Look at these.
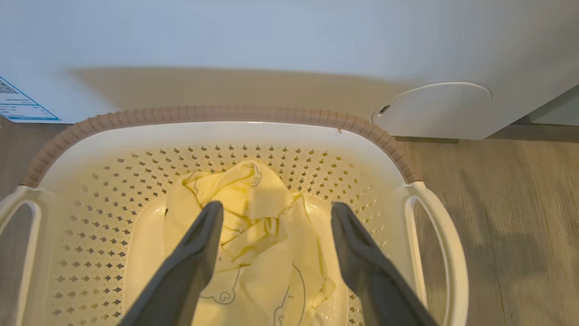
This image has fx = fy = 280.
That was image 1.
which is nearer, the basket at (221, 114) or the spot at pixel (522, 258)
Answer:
the basket at (221, 114)
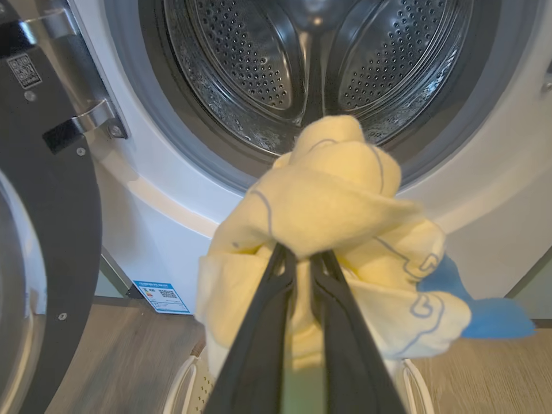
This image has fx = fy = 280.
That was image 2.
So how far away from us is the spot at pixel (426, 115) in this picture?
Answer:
roughly 10.2 inches
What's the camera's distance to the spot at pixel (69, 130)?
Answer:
roughly 9.7 inches
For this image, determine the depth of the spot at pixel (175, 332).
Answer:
roughly 22.8 inches
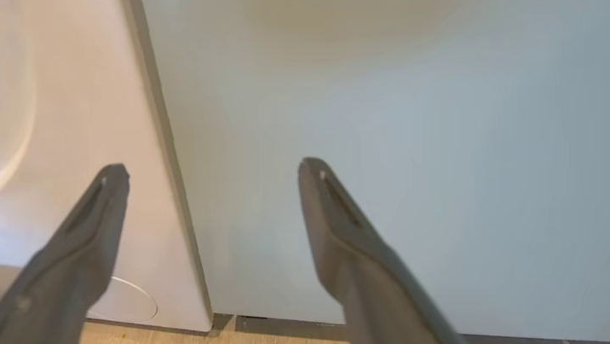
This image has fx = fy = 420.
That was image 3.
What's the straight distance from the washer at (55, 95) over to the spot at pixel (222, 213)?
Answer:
roughly 6.3 inches
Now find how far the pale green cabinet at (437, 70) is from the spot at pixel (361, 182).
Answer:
roughly 3.9 inches
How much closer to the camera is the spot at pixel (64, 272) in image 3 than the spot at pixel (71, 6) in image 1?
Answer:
3.9 inches
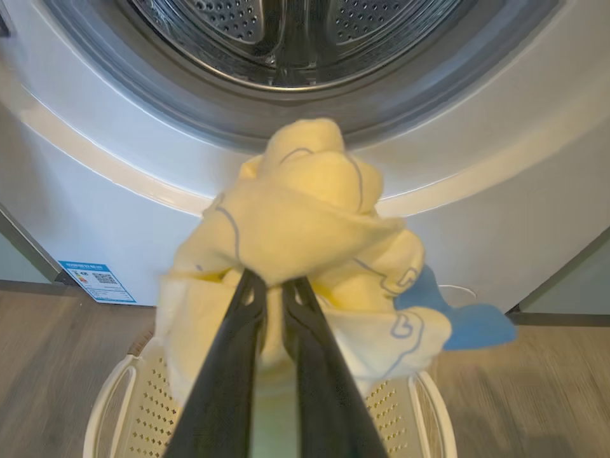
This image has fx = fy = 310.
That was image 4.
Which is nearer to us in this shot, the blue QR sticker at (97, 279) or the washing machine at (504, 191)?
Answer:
the washing machine
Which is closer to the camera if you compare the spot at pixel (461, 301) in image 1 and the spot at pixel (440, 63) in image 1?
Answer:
the spot at pixel (461, 301) in image 1
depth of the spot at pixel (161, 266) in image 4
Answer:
roughly 14.5 inches
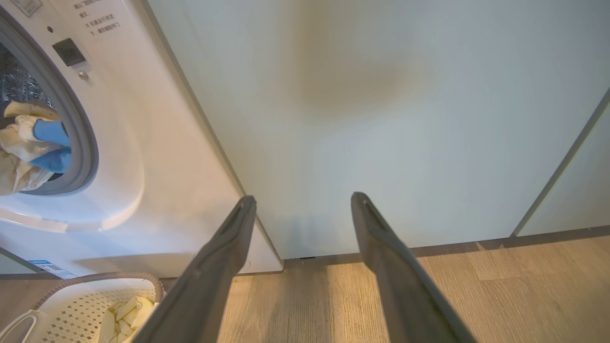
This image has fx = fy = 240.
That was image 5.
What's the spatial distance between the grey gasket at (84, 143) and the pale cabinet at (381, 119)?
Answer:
roughly 14.1 inches
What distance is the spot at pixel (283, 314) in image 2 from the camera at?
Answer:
roughly 2.7 inches
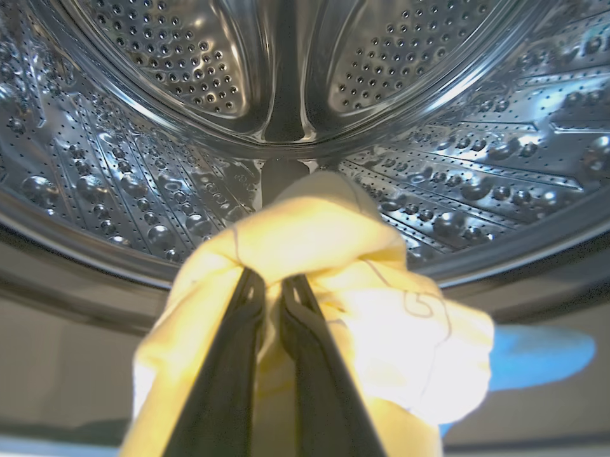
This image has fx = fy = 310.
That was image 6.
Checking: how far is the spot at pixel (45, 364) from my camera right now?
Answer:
roughly 4.3 inches
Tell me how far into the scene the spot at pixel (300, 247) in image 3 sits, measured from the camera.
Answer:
roughly 15.0 inches
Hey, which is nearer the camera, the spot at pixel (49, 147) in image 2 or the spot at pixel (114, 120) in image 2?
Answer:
the spot at pixel (49, 147) in image 2
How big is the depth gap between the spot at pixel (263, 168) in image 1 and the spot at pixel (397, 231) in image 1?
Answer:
roughly 2.2 inches
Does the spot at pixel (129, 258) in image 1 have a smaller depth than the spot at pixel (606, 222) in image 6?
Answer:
no
